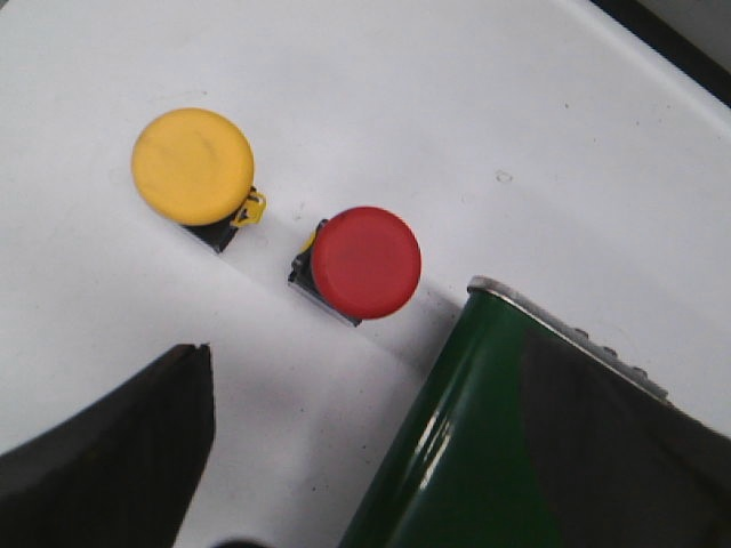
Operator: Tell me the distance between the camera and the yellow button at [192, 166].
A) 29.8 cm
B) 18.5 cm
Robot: B) 18.5 cm
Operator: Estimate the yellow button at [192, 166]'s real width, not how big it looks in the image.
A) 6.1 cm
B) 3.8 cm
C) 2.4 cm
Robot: B) 3.8 cm
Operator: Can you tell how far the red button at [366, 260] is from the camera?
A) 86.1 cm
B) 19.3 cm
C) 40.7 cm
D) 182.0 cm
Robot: B) 19.3 cm
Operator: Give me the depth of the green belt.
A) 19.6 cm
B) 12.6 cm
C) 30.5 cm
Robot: A) 19.6 cm
